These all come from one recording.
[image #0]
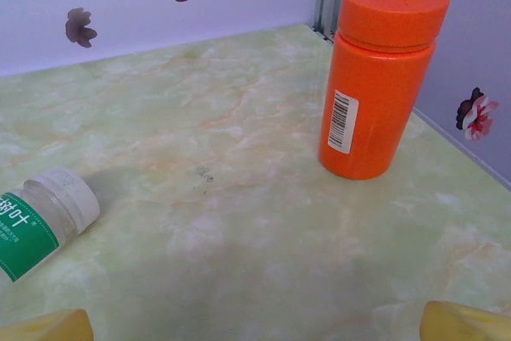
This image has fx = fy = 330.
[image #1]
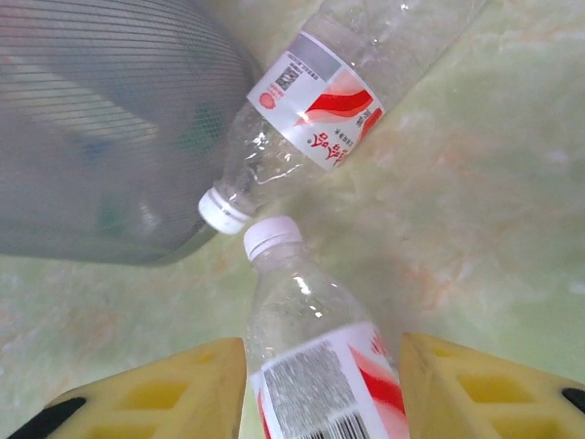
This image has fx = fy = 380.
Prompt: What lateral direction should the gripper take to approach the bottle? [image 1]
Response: Right

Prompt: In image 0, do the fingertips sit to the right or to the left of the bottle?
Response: Left

